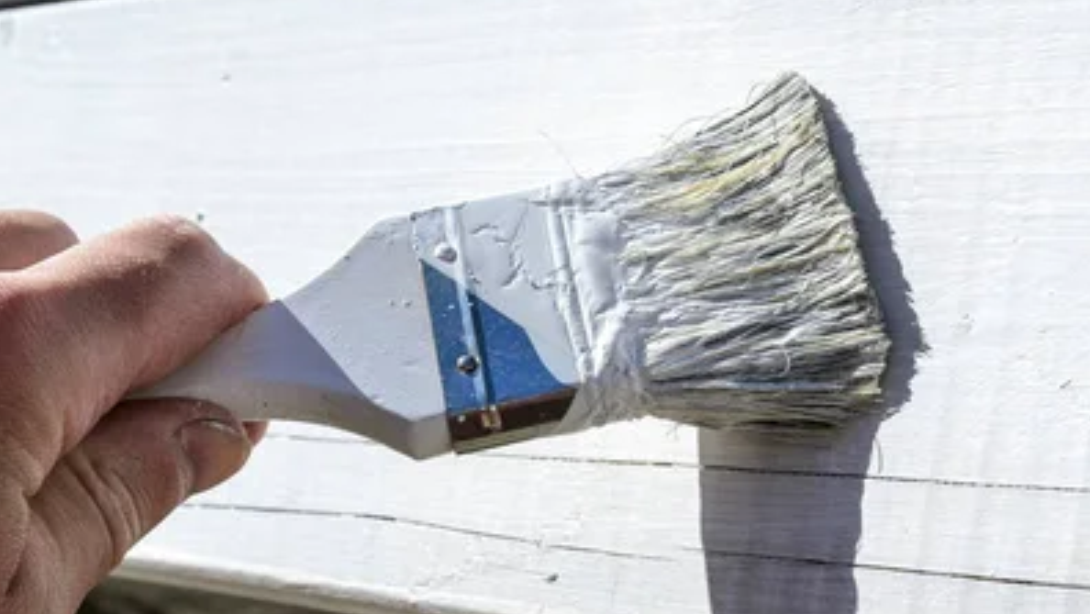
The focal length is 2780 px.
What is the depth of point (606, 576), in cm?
58.8
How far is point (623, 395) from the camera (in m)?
0.562
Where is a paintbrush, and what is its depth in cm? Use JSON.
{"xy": [584, 307], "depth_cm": 56.7}
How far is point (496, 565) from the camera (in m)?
0.603
